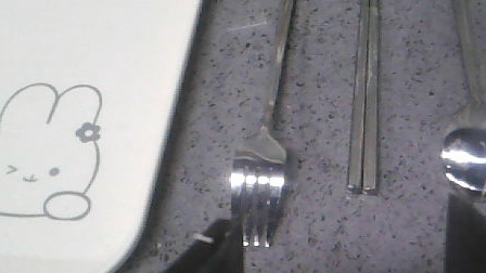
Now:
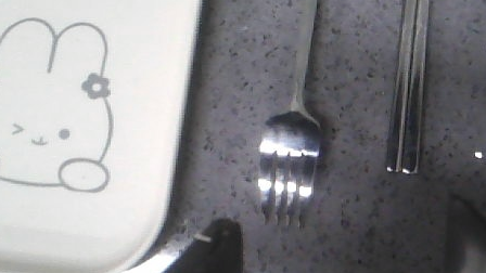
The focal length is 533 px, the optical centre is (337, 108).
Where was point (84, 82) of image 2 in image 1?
[77, 130]
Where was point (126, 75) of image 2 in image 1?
[116, 122]
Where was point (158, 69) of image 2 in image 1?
[145, 117]
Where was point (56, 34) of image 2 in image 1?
[59, 94]
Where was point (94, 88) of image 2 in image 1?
[87, 134]
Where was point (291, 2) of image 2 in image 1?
[262, 65]
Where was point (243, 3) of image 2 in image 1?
[221, 67]
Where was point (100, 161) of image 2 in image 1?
[84, 193]
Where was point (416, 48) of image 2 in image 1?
[368, 92]
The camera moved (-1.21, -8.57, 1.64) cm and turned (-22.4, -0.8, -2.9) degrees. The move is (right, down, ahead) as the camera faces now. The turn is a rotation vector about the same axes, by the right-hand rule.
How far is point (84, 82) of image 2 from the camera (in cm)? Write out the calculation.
Same point in image 1: (77, 130)
Lens distortion: small
With the camera's turn undone = (77, 130) rotated by (22.4, 0.8, 2.9) degrees = (74, -100)
Parallax in y = -100 - 82 = -182 px
Pixels from centre = -100 - 108 = -208 px
Depth = (focal length * move down - pixels from centre * move ahead) / parallax = (533 * (-8.57) - (-208) * 1.64) / (-182) = (-4567.81 - (-341.12)) / (-182) = -4226.69 / (-182) = 23.2 cm
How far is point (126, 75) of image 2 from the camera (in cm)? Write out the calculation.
Same point in image 1: (116, 122)
Lens distortion: small
With the camera's turn undone = (116, 122) rotated by (22.4, 0.8, 2.9) degrees = (114, -107)
Parallax in y = -107 - 75 = -182 px
Pixels from centre = -107 - 108 = -215 px
Depth = (focal length * move down - pixels from centre * move ahead) / parallax = (533 * (-8.57) - (-215) * 1.64) / (-182) = (-4567.81 - (-352.6)) / (-182) = -4215.21 / (-182) = 23.2 cm
